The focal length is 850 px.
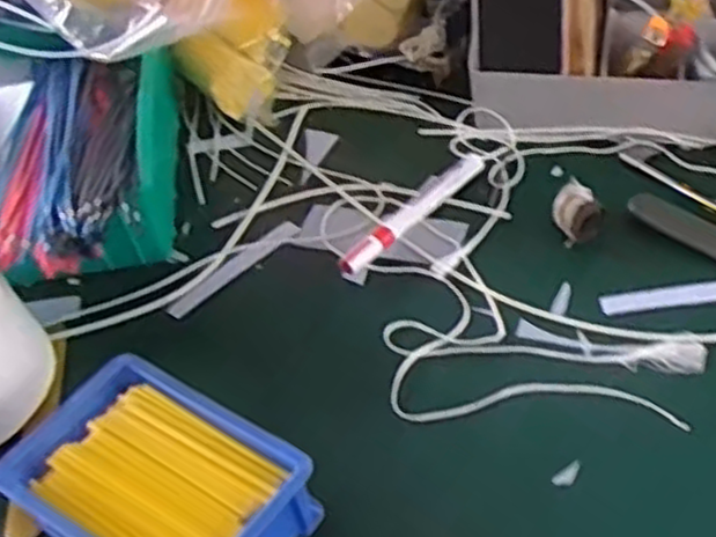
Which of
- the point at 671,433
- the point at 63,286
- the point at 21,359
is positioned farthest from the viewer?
the point at 63,286

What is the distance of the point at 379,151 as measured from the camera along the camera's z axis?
701mm

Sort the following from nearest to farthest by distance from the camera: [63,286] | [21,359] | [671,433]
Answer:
1. [671,433]
2. [21,359]
3. [63,286]

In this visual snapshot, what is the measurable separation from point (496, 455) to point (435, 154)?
0.29m

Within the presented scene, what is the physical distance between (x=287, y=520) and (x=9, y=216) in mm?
264

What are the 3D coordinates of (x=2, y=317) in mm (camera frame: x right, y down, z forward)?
(-193, 30, 517)

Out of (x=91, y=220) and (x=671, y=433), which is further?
(x=91, y=220)

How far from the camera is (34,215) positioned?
0.56m

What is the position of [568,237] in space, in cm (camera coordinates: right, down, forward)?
(15.2, -2.1, 58.9)

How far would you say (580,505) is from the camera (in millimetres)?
467

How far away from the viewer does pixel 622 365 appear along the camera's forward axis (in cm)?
51.2

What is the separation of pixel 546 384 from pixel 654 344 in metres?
0.07

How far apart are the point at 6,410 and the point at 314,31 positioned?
374mm

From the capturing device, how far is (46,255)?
0.54 m

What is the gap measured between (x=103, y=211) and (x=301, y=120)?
0.721 ft

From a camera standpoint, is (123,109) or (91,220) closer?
(91,220)

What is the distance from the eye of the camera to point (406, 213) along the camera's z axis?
2.019 ft

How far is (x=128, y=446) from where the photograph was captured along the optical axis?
489 millimetres

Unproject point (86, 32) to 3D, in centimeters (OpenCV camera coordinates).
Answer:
(-18.6, -16.6, 66.0)

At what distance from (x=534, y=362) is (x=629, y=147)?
0.22m

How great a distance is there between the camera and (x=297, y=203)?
2.181 feet

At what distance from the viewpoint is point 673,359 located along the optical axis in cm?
50.5

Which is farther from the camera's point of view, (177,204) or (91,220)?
(177,204)
